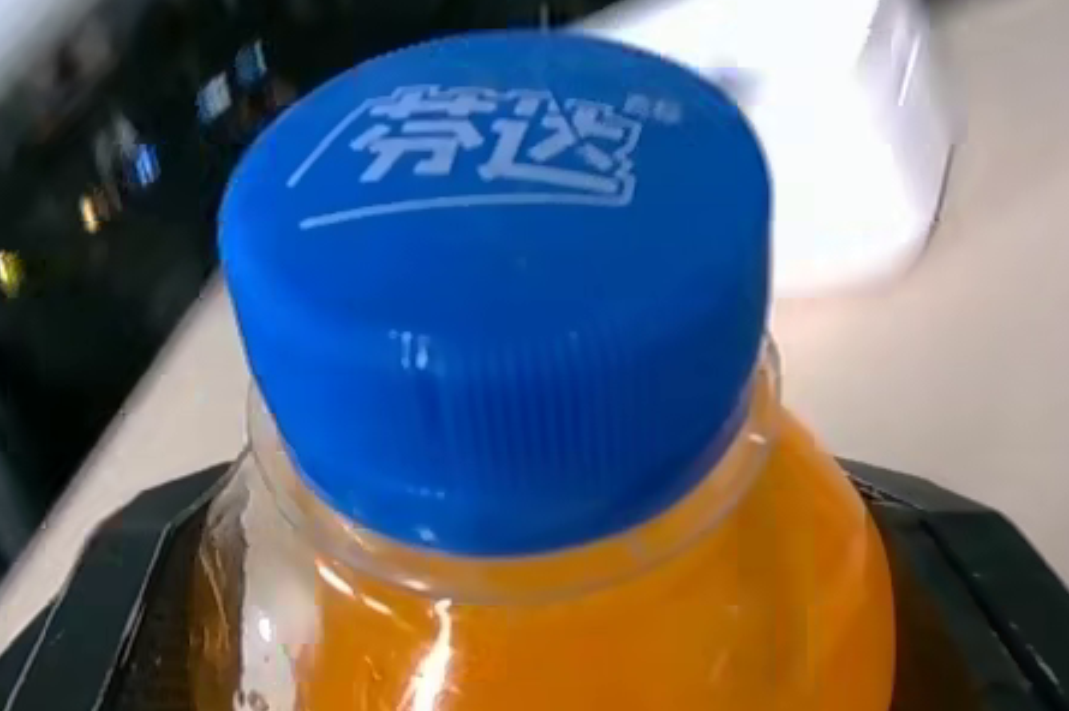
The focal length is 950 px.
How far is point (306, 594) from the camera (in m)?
0.064
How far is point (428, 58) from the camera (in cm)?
7.1
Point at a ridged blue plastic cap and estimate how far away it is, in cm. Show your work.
Pixel: (496, 246)
Edges: (231, 294), (767, 294)
Size in pixels = 767 - 231 = 536 px
Physical size: about 3.3 cm
Distance from the camera = focal length * physical size / size in pixels = 950 * 3.3 / 536 = 5.8 cm
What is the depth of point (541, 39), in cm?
7.1
